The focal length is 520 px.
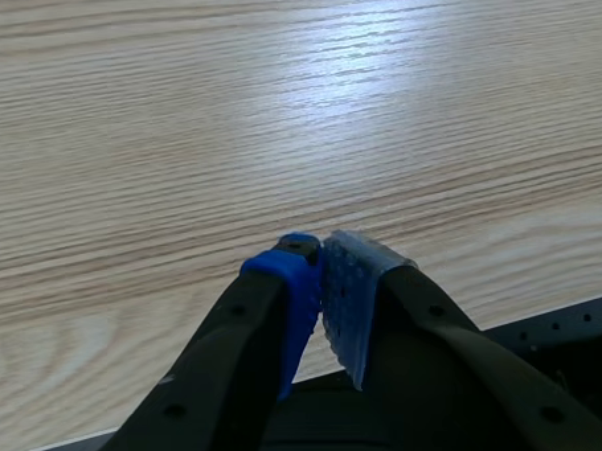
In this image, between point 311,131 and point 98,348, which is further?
point 311,131

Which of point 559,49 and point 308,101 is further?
point 559,49

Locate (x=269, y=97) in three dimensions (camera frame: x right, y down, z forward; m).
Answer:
(-0.011, -0.044, 0.179)

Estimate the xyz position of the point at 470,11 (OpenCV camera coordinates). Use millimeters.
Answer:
(65, -82, 202)

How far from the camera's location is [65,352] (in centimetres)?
14.9

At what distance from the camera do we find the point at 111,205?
161mm

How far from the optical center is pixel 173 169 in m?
0.167

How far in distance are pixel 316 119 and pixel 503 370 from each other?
0.123m

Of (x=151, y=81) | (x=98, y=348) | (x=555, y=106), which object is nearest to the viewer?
(x=98, y=348)

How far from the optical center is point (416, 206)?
181 mm

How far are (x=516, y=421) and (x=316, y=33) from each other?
0.156 m

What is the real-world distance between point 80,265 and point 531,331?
35.5cm

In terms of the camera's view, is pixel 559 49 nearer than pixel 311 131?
No

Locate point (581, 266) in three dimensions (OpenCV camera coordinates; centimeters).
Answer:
(10.0, 1.5, 18.8)

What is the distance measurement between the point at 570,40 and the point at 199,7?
14.4 centimetres

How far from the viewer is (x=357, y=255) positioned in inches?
4.31

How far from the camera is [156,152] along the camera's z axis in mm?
167

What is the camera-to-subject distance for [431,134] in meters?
0.188

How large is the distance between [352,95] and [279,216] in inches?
2.03

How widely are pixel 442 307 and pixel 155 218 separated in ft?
0.334

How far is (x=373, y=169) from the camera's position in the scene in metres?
0.181

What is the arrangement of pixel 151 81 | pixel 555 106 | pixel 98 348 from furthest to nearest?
pixel 555 106, pixel 151 81, pixel 98 348

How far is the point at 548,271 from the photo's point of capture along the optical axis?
0.608 ft
